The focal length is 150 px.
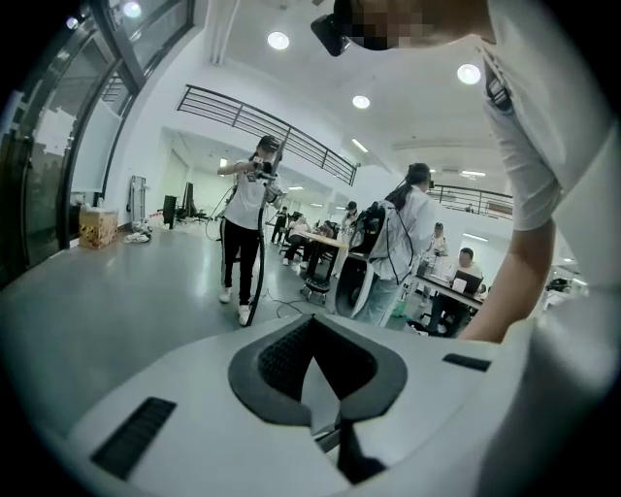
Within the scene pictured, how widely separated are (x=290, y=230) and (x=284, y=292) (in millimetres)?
1937

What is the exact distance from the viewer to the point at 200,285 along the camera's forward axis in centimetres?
148.0

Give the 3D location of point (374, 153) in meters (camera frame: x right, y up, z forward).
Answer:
(3.165, 4.661, 6.452)

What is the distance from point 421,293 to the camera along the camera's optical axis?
3523mm

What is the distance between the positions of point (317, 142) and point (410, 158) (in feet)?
19.268

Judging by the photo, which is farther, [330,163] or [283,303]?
[330,163]

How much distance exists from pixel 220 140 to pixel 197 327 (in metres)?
4.173

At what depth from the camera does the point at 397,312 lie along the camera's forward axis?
202.2cm

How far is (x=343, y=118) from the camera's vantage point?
188.16 inches

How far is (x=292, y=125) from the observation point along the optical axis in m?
3.963

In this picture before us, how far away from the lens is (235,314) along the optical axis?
1.257 metres

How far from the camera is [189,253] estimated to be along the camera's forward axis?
2.209 meters

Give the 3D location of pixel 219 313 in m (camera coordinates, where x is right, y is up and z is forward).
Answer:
(-0.882, -0.652, 1.196)

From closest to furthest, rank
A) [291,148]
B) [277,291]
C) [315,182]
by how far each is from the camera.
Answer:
1. [277,291]
2. [291,148]
3. [315,182]

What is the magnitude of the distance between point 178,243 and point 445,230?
666.5 cm

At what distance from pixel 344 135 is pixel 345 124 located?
1.661 ft

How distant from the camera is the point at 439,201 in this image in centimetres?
464.8

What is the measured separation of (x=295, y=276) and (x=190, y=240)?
2.703m

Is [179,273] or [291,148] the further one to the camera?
[291,148]

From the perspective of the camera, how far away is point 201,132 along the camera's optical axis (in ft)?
8.469

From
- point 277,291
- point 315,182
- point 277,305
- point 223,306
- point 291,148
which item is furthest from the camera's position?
point 315,182

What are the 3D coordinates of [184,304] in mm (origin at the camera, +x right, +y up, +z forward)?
(-1213, -567, 1085)

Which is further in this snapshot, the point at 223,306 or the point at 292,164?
the point at 292,164
